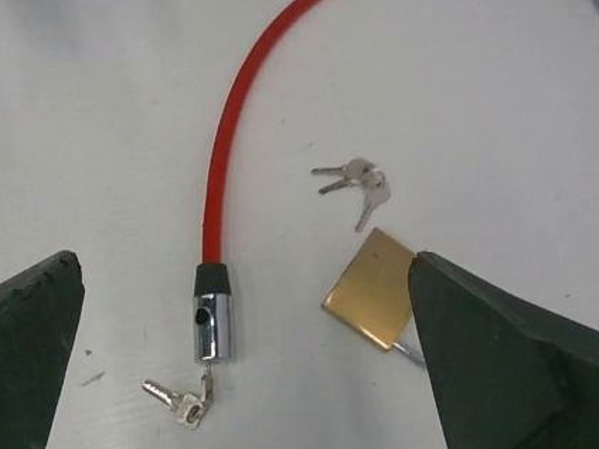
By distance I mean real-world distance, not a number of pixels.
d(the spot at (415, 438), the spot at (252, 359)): 11 cm.
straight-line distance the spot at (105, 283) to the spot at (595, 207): 36 cm.
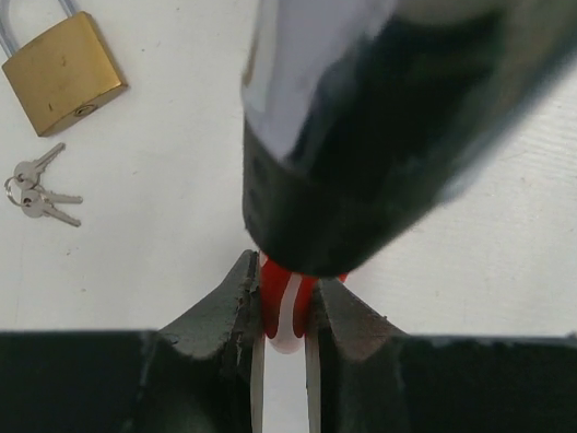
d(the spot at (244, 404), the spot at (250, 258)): 5 cm.
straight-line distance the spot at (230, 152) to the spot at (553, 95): 19 cm.
